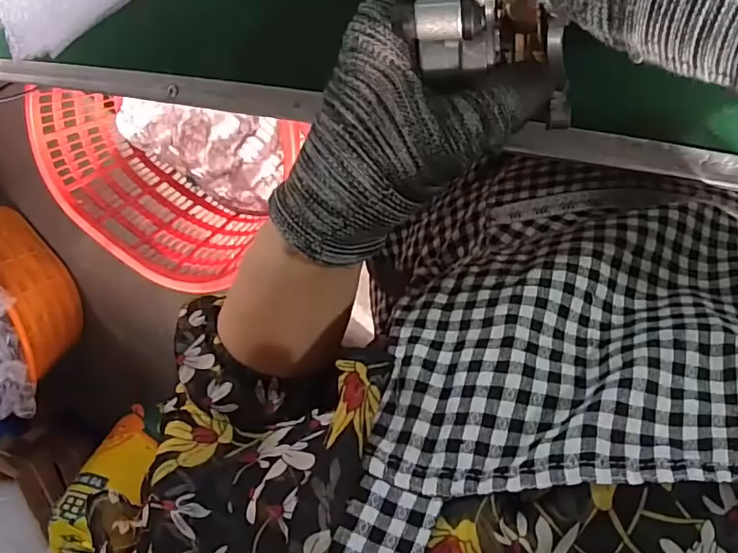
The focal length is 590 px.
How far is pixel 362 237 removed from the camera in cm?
22.8

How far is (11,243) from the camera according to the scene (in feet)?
4.537

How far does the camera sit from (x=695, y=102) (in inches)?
10.27

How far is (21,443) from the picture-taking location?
1.473m

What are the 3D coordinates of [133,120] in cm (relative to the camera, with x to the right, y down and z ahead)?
(-52.7, -31.7, 118.8)

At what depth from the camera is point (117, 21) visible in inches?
13.34

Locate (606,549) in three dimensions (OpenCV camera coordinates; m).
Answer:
(0.071, 0.091, 0.163)

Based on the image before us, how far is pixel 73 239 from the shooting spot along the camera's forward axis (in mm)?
1548

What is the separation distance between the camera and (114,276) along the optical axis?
1555 millimetres

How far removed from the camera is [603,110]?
0.901 feet

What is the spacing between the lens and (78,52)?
1.163 feet

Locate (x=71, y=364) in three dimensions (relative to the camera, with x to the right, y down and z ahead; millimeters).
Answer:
(-851, 279, 1518)
